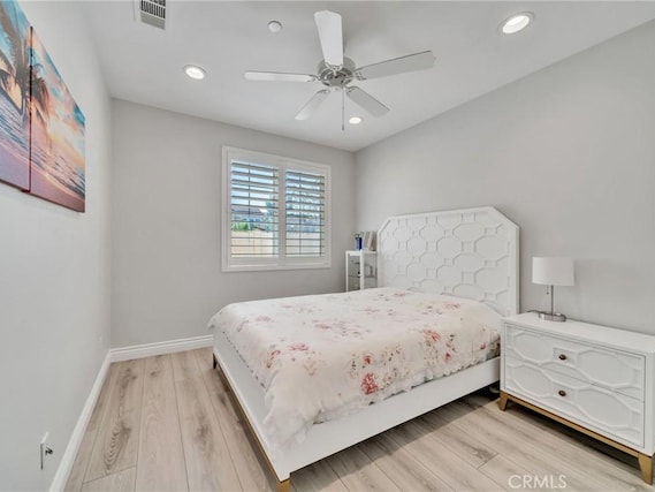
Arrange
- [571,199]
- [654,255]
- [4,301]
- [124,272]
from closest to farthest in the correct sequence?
[4,301]
[654,255]
[571,199]
[124,272]

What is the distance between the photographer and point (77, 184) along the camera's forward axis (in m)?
1.61

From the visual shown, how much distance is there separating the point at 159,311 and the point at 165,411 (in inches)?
52.7

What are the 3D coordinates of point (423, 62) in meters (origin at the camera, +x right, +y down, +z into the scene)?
(0.60, -1.16, 1.81)

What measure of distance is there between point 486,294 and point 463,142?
1603 mm

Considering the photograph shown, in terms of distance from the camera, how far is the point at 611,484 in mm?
1585

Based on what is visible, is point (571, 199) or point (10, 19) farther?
point (571, 199)

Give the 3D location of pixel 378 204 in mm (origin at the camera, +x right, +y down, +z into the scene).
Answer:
(729, -613, 4191)

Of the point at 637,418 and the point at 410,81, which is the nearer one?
the point at 637,418

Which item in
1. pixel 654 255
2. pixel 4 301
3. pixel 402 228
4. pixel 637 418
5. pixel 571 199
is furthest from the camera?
pixel 402 228

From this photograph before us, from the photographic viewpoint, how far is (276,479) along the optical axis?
143 cm

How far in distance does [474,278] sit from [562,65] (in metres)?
1.90

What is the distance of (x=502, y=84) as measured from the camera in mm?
2734

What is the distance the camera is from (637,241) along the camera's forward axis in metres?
2.03

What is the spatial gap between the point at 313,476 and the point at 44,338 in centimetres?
151

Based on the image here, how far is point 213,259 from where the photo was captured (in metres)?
3.39

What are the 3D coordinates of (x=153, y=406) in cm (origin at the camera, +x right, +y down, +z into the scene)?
(-135, 124, 210)

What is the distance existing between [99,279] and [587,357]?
11.9 feet

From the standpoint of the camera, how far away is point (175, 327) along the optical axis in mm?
3165

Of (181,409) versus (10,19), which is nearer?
(10,19)

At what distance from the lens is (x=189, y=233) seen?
3.25m

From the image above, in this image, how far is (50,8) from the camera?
1275 mm

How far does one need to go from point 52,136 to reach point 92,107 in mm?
1147
